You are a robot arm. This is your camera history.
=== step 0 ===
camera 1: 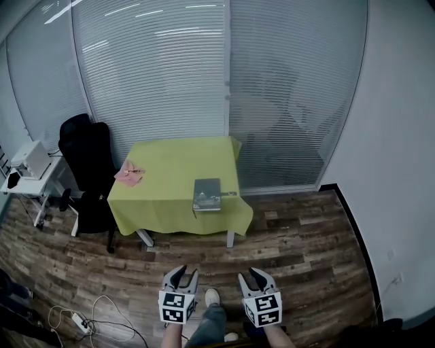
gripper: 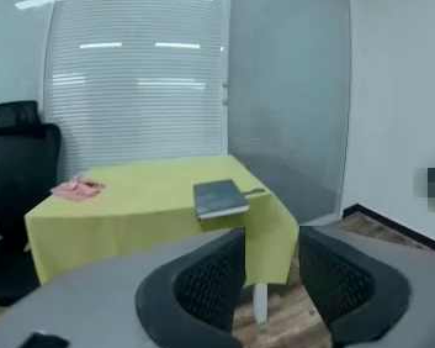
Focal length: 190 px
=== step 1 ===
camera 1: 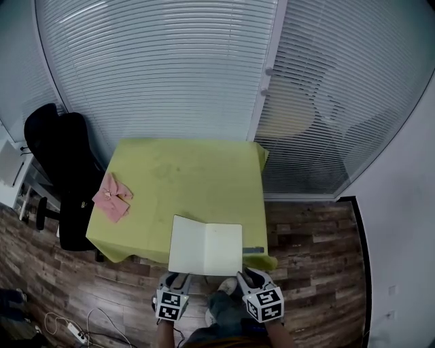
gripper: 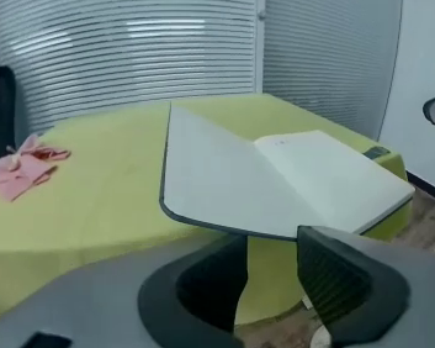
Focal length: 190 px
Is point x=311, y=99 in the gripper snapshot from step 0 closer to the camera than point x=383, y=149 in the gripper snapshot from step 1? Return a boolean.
false

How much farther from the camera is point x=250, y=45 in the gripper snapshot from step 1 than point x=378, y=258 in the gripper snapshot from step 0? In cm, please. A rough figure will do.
55 centimeters

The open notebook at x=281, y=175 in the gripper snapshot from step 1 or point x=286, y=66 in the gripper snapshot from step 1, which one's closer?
the open notebook at x=281, y=175 in the gripper snapshot from step 1

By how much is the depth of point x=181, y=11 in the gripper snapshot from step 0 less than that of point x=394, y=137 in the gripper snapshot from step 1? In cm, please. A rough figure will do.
17 centimeters

